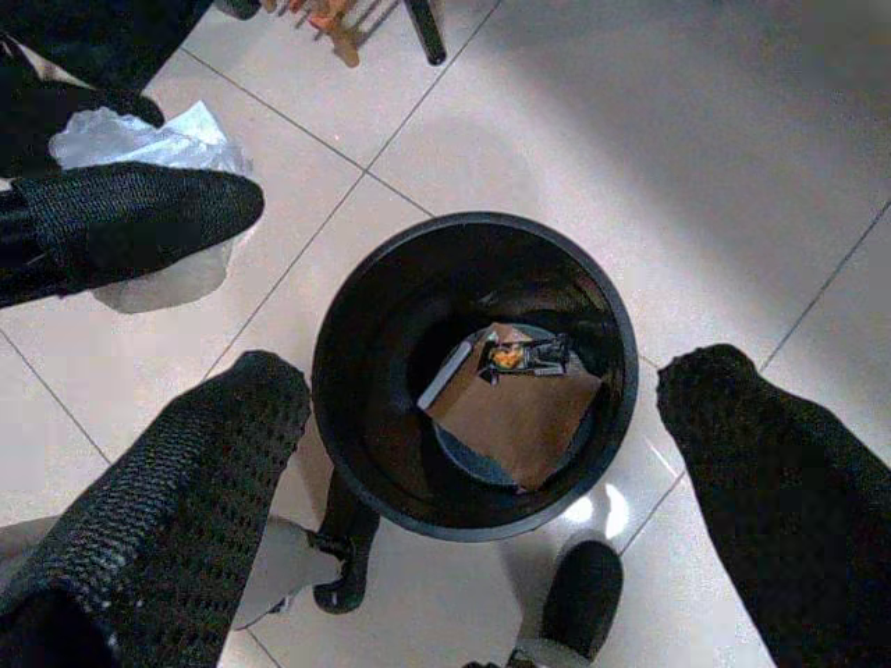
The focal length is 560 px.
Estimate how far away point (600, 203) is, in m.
0.666
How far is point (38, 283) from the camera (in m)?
0.130
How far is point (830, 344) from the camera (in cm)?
57.7
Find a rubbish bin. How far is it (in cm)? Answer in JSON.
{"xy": [450, 270], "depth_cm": 52.2}
